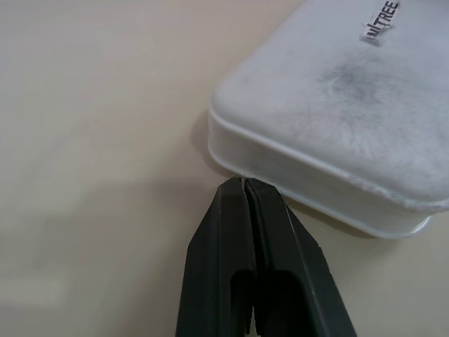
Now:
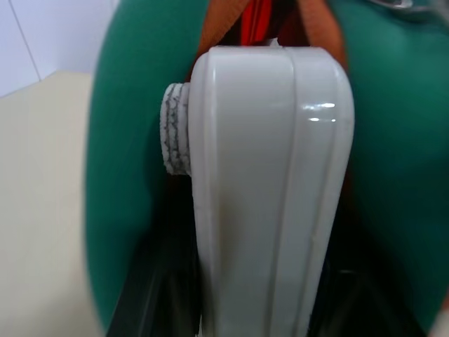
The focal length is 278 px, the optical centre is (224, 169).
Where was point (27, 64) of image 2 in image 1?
out of view
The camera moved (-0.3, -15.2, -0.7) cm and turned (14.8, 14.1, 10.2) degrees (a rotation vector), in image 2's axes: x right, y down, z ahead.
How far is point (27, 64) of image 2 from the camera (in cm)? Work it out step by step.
In image 1: out of view, so can't triangulate
Depth by eye ≈ 61.8 cm
